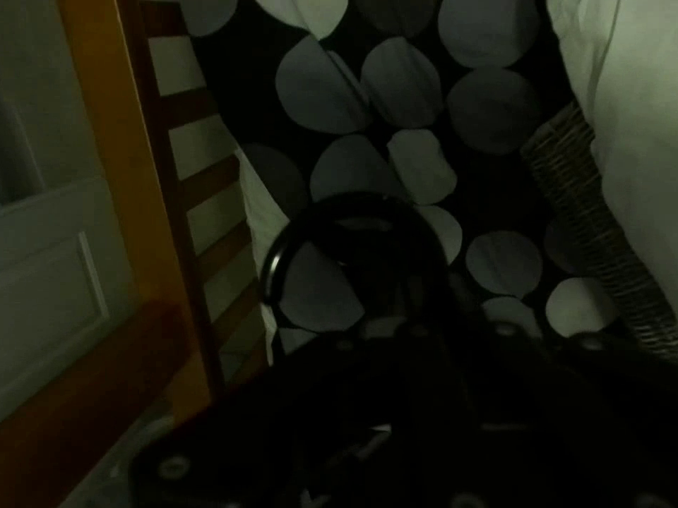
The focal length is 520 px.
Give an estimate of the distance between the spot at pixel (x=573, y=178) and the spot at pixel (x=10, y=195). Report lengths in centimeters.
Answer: About 168.9 centimeters, straight-line.
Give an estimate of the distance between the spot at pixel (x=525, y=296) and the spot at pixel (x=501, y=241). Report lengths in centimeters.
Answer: About 7.3 centimeters, straight-line.
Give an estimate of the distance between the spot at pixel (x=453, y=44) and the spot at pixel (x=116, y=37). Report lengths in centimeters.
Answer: About 32.3 centimeters, straight-line.
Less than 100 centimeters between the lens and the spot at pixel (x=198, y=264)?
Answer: Yes.
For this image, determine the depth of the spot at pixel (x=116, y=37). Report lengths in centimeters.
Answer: Roughly 48.0 centimeters from the viewpoint.
